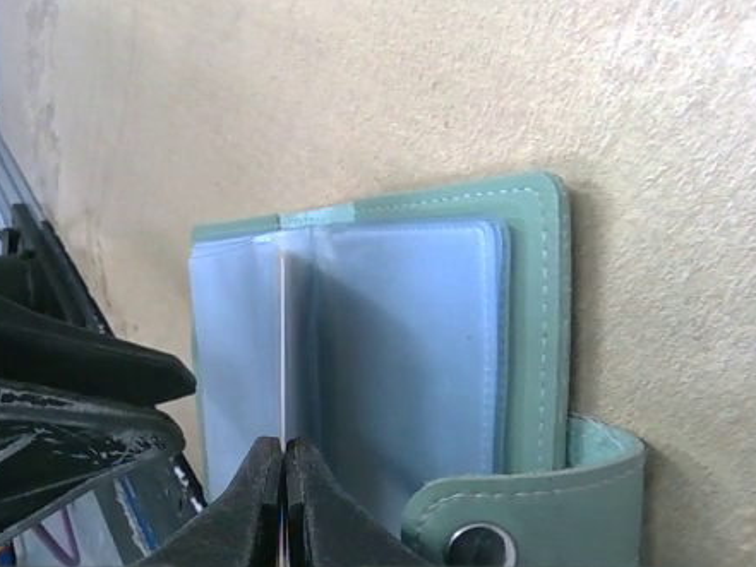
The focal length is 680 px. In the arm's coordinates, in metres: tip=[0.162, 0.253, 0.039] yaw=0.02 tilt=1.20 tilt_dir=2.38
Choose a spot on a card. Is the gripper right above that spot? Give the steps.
Card: at (282, 336)
Where the gripper would land: (363, 436)
Error right in the picture: about -0.029 m
Error up in the picture: about 0.022 m
Picture right, in the arm's axes = (cos(yaw), sin(yaw)) = (cos(0.02), sin(0.02)) = (1.000, 0.020)
Picture up, in the arm's axes = (-sin(yaw), cos(yaw)) = (-0.020, 1.000)
Move = error right * picture right + error up * picture up = -0.029 * (1.000, 0.020) + 0.022 * (-0.020, 1.000) = (-0.029, 0.021) m
New position = tip + move = (0.162, 0.253) + (-0.029, 0.021) = (0.133, 0.274) m
Distance to move = sqrt((-0.029)^2 + 0.021^2) = 0.036 m
Lined up (within 0.02 m)? 0.036 >= 0.02, so no
